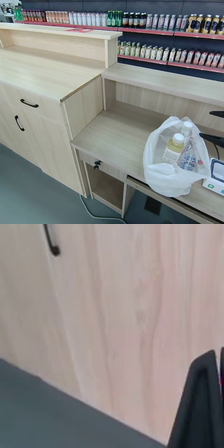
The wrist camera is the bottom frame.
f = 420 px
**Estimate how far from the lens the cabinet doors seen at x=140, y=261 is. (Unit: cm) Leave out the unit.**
70.5

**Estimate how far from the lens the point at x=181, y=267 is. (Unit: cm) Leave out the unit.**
66.2

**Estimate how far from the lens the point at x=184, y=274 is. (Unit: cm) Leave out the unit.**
66.5

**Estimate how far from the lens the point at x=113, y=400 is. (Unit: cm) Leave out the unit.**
101.2

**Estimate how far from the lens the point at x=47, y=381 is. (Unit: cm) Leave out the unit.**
114.8

